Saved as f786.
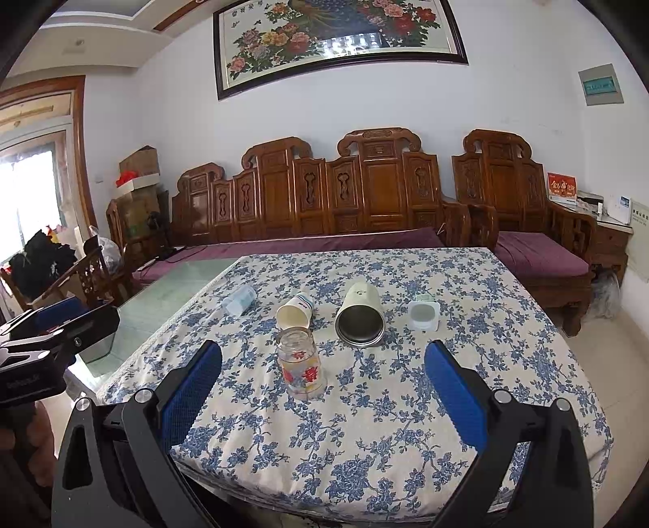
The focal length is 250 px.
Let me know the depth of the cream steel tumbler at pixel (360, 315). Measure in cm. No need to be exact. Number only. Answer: 47
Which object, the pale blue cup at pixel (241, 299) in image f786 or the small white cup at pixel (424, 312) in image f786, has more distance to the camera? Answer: pale blue cup
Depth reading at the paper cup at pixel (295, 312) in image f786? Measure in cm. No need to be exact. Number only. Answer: 50
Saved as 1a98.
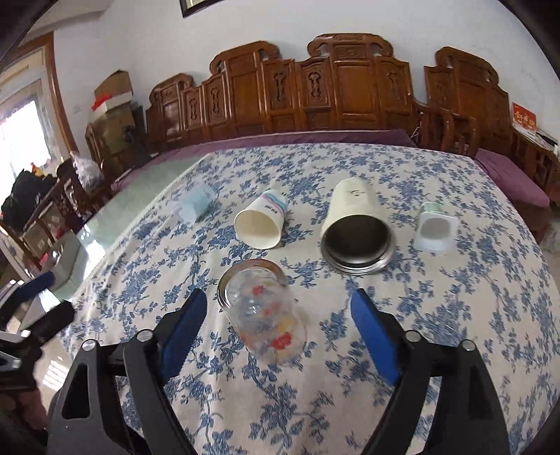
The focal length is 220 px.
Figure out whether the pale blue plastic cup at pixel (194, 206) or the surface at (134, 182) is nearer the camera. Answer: pale blue plastic cup at pixel (194, 206)
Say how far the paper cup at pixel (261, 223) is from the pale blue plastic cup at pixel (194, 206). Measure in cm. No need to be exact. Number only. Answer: 17
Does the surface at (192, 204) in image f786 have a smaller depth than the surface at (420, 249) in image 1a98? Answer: no
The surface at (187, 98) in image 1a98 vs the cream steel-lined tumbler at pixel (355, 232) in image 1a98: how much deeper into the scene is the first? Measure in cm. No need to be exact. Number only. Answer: 107
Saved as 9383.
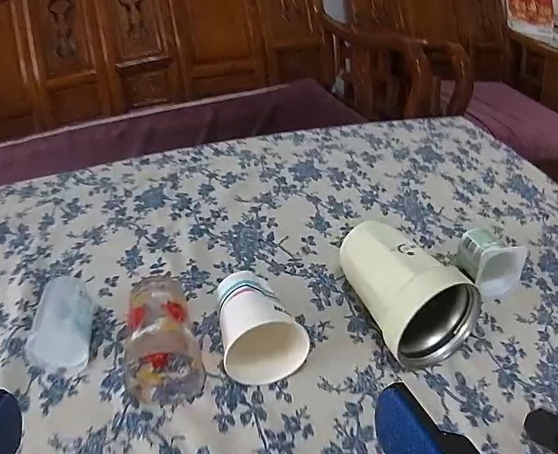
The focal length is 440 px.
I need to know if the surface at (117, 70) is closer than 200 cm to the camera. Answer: yes
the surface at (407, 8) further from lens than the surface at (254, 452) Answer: yes
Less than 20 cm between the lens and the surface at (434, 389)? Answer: no
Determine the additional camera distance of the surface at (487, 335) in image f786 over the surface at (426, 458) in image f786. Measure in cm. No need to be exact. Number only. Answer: 18
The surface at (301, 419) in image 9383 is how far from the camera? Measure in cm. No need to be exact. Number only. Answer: 33
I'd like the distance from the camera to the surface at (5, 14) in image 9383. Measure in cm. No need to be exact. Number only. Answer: 106
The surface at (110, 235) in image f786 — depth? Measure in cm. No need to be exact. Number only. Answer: 162
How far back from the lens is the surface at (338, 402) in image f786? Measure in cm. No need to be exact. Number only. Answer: 34
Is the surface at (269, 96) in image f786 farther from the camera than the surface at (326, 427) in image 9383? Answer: yes
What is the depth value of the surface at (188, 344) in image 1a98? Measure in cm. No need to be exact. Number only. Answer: 9
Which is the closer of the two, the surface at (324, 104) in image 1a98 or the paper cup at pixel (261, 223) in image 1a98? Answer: paper cup at pixel (261, 223) in image 1a98
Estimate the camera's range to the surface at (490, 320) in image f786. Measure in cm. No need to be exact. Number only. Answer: 45
